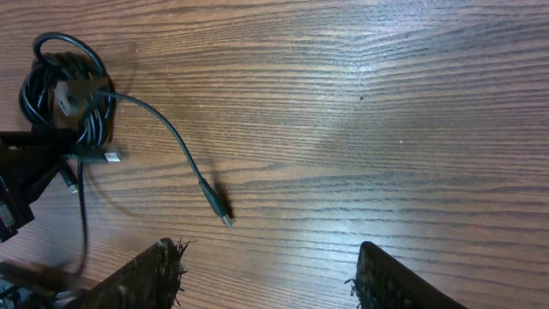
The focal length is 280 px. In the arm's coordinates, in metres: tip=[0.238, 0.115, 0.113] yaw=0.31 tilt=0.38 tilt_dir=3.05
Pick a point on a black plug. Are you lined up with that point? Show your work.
Black plug: pixel (220, 209)
Spot straight below the gripper: (330, 157)
Gap right in the image: about -0.094 m
Gap up in the image: about -0.058 m
Image right, in the arm's axes = (cos(yaw), sin(yaw)) = (cos(0.31), sin(0.31)) = (0.952, 0.305)
Image up, in the arm's axes = (-sin(yaw), cos(yaw)) = (-0.305, 0.952)
Move = gap right * image right + gap up * image up = -0.094 * (0.952, 0.305) + (-0.058) * (-0.305, 0.952) = (-0.072, -0.084) m
Target = tip + move = (0.238, 0.115) + (-0.072, -0.084) = (0.166, 0.031) m
Length of the move = sqrt((-0.072)^2 + (-0.084)^2) = 0.111 m
Lined up (within 0.02 m)? 0.111 >= 0.02, so no
